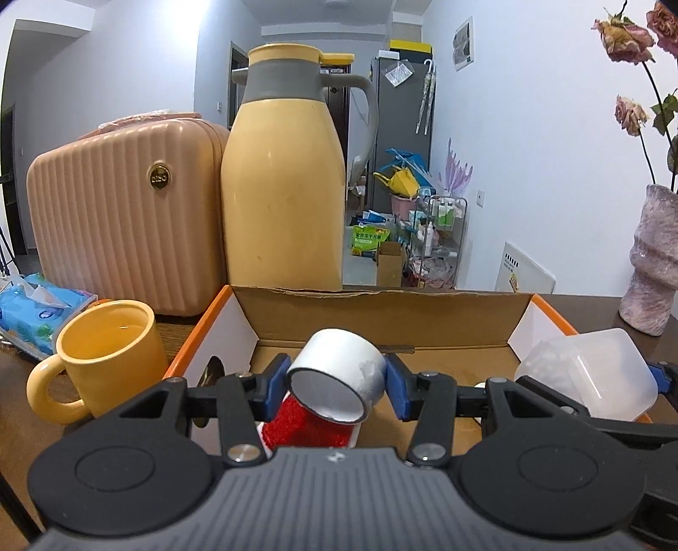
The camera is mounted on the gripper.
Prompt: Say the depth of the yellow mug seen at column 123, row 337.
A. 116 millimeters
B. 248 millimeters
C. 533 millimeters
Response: B. 248 millimeters

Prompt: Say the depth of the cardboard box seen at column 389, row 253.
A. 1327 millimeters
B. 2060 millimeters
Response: B. 2060 millimeters

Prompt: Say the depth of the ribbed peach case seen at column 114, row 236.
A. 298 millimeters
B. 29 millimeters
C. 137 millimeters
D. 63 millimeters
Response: A. 298 millimeters

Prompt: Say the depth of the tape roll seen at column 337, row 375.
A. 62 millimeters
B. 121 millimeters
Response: B. 121 millimeters

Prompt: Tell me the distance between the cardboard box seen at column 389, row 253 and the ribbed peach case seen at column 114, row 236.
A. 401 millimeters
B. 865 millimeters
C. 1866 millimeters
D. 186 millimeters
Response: C. 1866 millimeters

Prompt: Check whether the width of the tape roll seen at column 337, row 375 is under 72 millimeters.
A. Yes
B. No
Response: A. Yes

